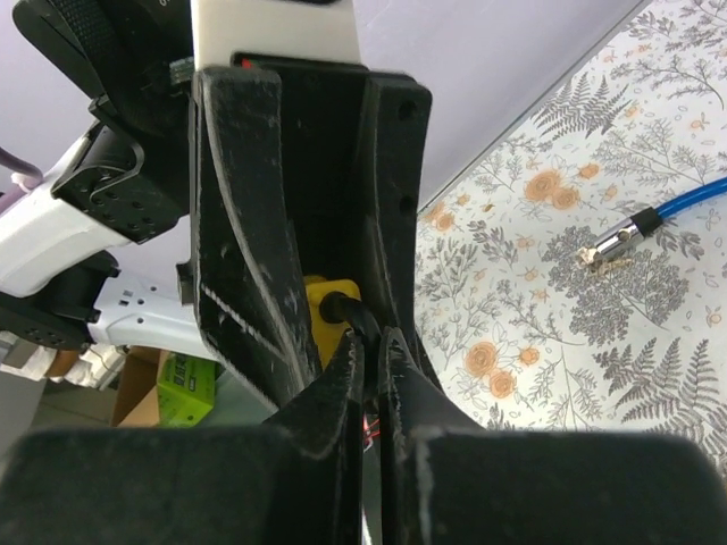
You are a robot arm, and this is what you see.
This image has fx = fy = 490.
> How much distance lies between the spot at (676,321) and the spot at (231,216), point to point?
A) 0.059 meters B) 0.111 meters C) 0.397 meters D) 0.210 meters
C)
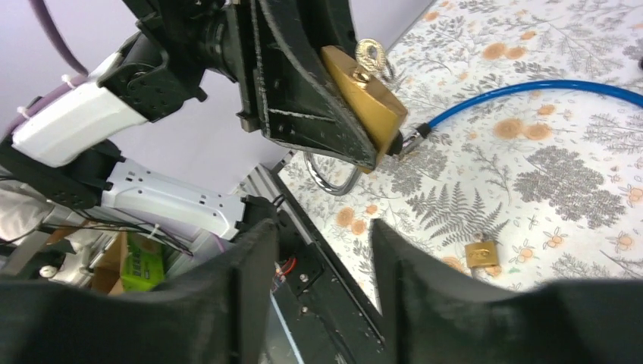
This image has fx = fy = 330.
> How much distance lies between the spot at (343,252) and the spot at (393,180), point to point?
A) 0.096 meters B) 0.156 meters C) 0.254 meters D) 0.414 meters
B)
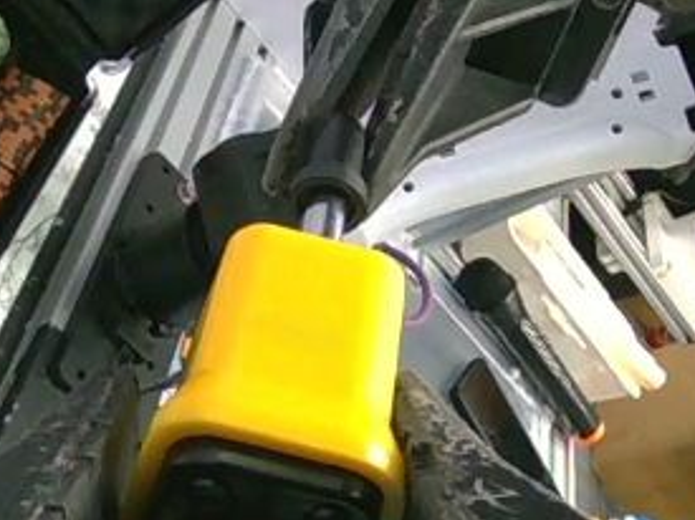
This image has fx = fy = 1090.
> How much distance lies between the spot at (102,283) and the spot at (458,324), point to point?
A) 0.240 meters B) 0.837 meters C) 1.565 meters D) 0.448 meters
D)
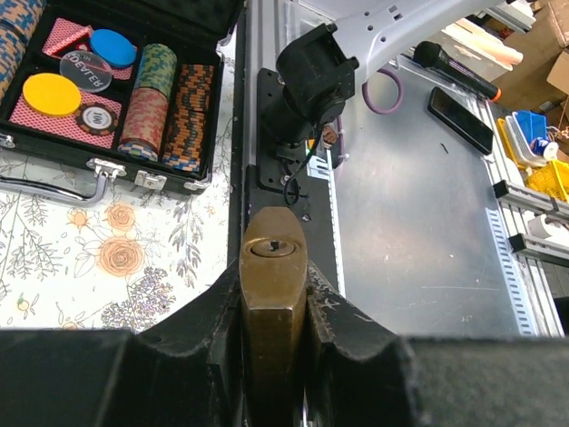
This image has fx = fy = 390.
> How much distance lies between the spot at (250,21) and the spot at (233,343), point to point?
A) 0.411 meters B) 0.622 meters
B)
